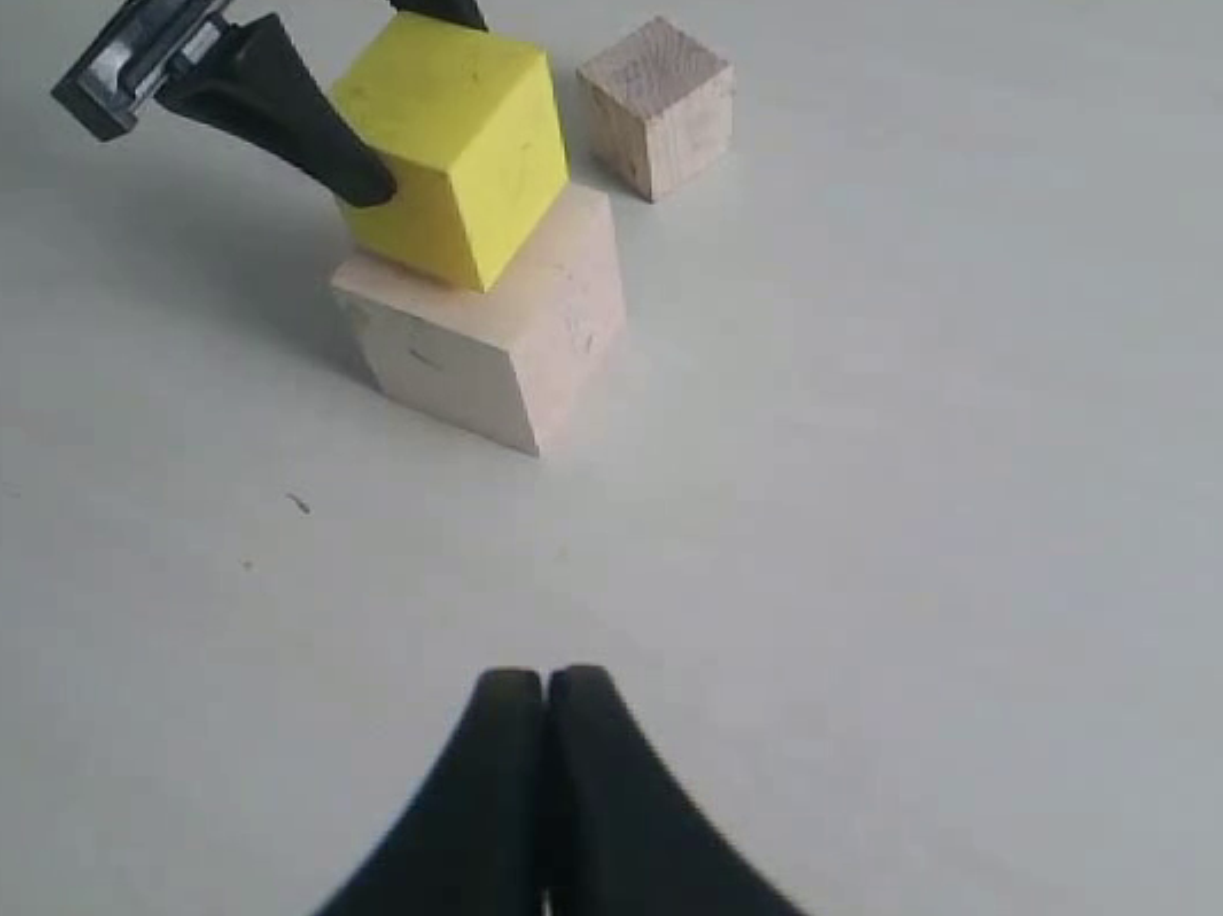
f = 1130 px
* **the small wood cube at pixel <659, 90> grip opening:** 73 millimeters
